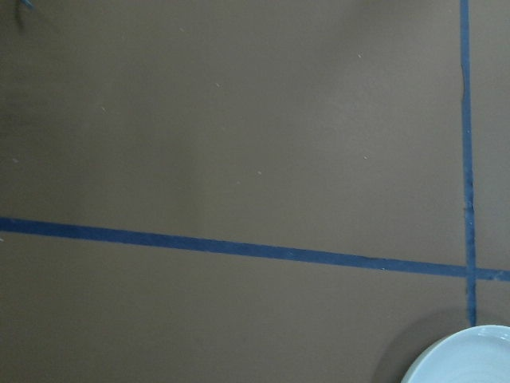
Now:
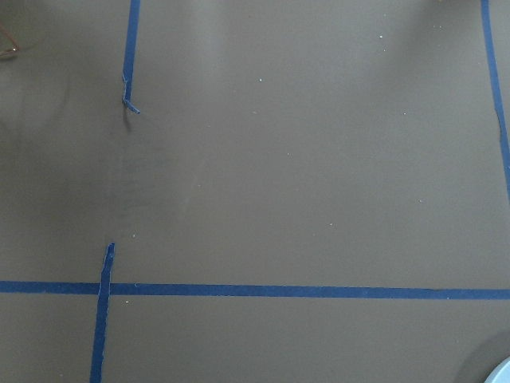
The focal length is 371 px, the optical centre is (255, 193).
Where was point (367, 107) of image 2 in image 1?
[320, 43]
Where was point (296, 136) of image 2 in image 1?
[232, 65]
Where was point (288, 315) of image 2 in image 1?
[197, 272]
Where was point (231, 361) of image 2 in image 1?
[121, 321]
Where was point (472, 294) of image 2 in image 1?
[409, 265]
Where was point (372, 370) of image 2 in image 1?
[288, 341]
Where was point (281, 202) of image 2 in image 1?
[204, 140]
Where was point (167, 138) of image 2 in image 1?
[70, 46]
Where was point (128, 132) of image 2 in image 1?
[19, 33]
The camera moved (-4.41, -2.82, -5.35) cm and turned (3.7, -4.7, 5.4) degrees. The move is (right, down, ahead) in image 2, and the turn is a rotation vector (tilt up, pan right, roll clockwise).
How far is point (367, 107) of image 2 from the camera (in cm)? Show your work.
Same point in image 1: (320, 43)
Lens distortion: small
Without the rotation = (320, 43) rotated by (-3.7, 4.7, -5.4) degrees = (337, 61)
Disparity in y = 61 - 107 = -46 px
Pixels from centre = 61 - 193 = -132 px
Depth = (focal length * move down - pixels from centre * move ahead) / disparity = (371 * (-2.82) - (-132) * (-5.35)) / (-46) = (-1046.22 - 706.2) / (-46) = -1752.42 / (-46) = 38.1 cm
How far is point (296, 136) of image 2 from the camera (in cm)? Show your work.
Same point in image 1: (232, 65)
Lens distortion: small
Without the rotation = (232, 65) rotated by (-3.7, 4.7, -5.4) degrees = (252, 93)
Disparity in x = 252 - 296 = -44 px
Pixels from centre = 252 - 255 = -3 px
Depth = (focal length * move right - pixels from centre * move ahead) / disparity = (371 * (-4.41) - (-3) * (-5.35)) / (-44) = (-1636.11 - 16.05) / (-44) = -1652.16 / (-44) = 37.5 cm
